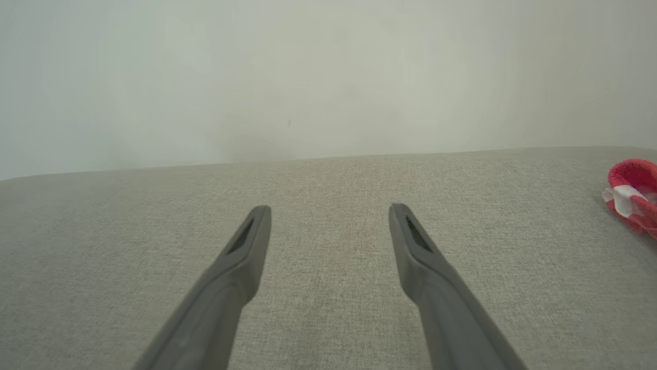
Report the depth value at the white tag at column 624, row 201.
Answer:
I'd say 19.2 cm.
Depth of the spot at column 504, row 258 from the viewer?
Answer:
About 18.4 cm from the camera.
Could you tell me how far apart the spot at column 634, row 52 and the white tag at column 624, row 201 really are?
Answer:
Roughly 37.8 cm.
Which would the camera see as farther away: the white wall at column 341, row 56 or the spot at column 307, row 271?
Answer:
I'd go with the white wall at column 341, row 56.
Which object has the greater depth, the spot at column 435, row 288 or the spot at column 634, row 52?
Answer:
My answer is the spot at column 634, row 52.
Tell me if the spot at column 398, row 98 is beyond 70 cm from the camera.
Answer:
no
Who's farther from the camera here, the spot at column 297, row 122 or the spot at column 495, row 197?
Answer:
The spot at column 297, row 122 lies farther out.
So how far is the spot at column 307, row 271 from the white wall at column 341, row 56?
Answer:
They're about 38.7 cm apart.
